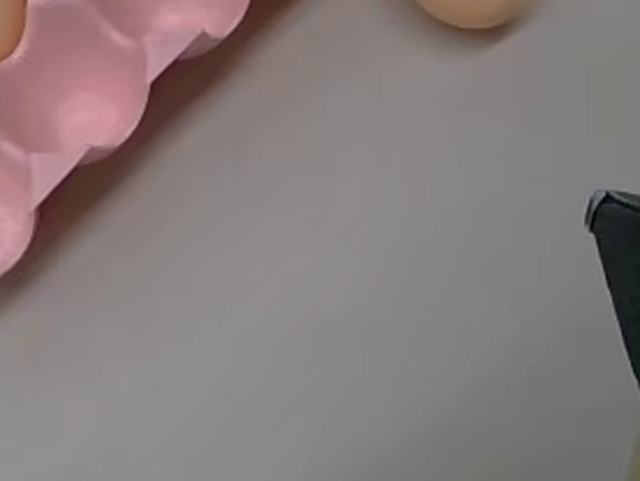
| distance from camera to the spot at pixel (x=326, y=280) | 0.242 metres |
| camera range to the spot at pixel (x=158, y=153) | 0.262 metres |
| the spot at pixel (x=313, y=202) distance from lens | 0.253 metres |
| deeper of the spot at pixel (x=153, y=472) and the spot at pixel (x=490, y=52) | the spot at pixel (x=490, y=52) |
